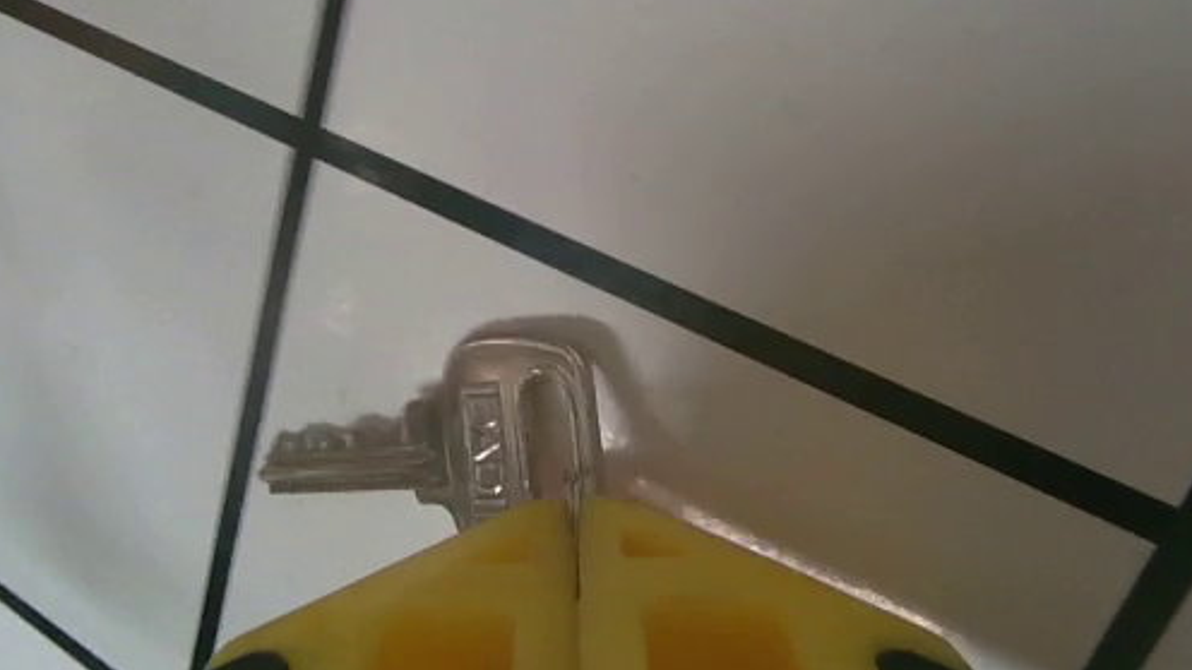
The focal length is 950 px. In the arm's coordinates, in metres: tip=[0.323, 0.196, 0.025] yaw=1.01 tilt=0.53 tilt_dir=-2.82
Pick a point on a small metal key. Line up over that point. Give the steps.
Small metal key: at (474, 450)
Going straight down, the gripper lands at: (629, 494)
Error right in the picture ≈ -0.018 m
Error up in the picture ≈ 0.003 m
Picture right, in the arm's axes = (cos(yaw), sin(yaw)) = (cos(1.01), sin(1.01)) = (0.532, 0.847)
Picture up, in the arm's axes = (-sin(yaw), cos(yaw)) = (-0.847, 0.532)
Move = error right × picture right + error up × picture up = -0.018 × (0.532, 0.847) + 0.003 × (-0.847, 0.532) = (-0.012, -0.014) m
Target = tip + move = (0.323, 0.196) + (-0.012, -0.014) = (0.311, 0.182) m
Distance to move = √((-0.012)² + (-0.014)²) = 0.018 m
Lined up before moving (within 0.02 m)? 0.018 < 0.02, so yes
